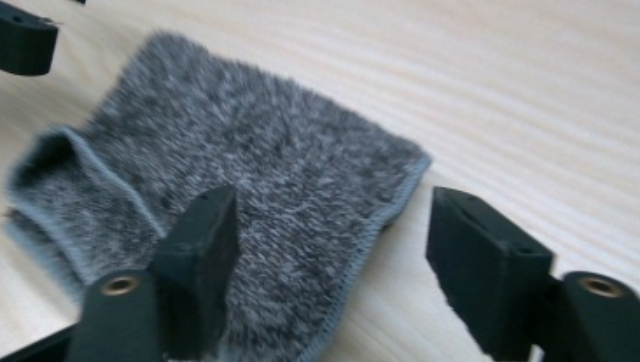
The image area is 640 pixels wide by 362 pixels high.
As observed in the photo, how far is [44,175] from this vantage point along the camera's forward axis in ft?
0.553

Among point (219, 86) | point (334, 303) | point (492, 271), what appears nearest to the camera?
point (492, 271)

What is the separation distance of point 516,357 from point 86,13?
1.100ft

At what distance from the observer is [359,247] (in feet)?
0.477

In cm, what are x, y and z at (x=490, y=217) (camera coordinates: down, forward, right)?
(0.8, 8.5, 3.7)

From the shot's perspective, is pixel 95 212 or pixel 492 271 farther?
pixel 95 212

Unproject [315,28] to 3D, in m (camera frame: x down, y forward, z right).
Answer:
(-0.099, 0.249, -0.003)

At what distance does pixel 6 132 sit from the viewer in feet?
0.712

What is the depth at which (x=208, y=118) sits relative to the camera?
0.585 feet

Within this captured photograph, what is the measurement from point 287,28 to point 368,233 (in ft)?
0.538

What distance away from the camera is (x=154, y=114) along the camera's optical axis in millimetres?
180

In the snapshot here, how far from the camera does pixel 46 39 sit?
0.460 ft

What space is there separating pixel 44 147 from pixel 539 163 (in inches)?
9.09

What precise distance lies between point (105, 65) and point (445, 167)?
8.67 inches

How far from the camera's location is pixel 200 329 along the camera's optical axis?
0.229 ft

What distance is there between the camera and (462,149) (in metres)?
0.192

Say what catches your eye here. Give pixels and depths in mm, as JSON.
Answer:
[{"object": "cloth", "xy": [280, 170], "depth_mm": 165}]

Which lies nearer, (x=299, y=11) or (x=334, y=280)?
(x=334, y=280)
